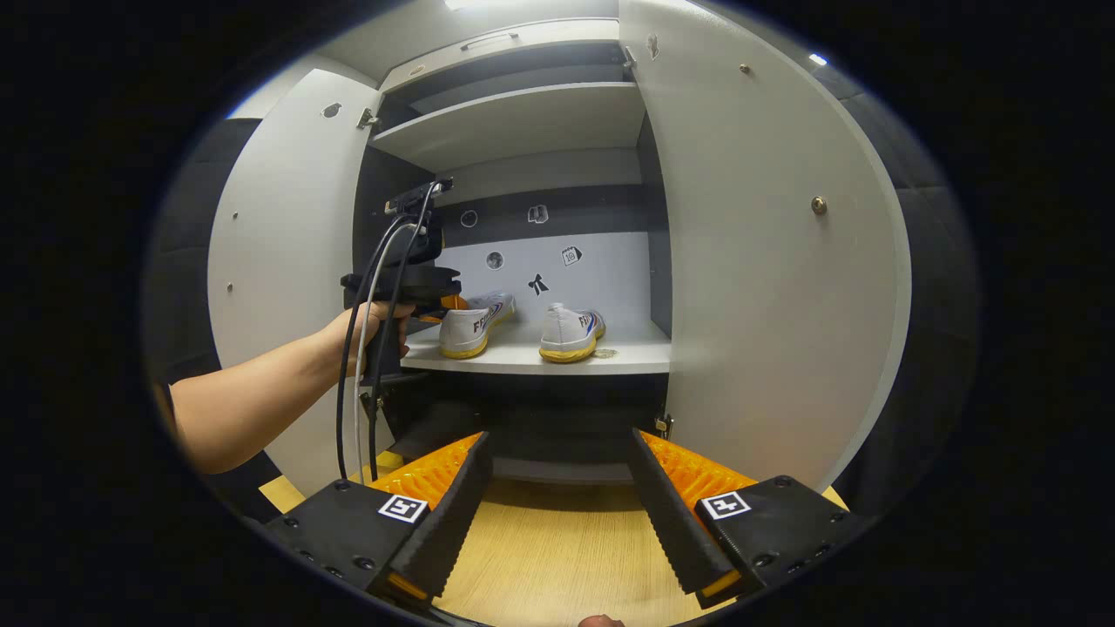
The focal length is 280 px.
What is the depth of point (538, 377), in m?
0.612
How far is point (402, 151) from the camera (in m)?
0.398
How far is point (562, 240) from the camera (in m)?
0.567
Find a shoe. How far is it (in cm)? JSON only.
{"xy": [575, 325], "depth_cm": 33.2}
